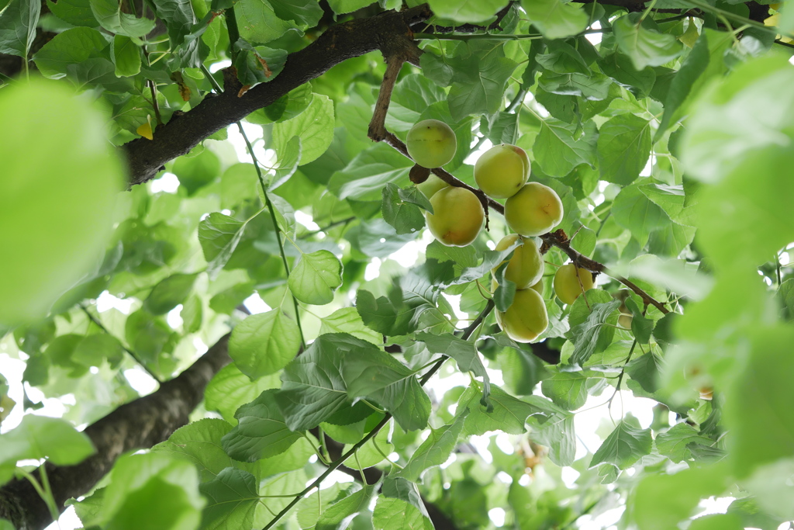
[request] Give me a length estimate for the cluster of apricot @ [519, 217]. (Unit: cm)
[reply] 16.8 cm.
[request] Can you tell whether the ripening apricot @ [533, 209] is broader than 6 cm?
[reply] No.
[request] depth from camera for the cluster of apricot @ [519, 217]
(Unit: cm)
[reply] 44.6 cm.
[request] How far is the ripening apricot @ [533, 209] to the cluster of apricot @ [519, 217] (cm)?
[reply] 1.2 cm.
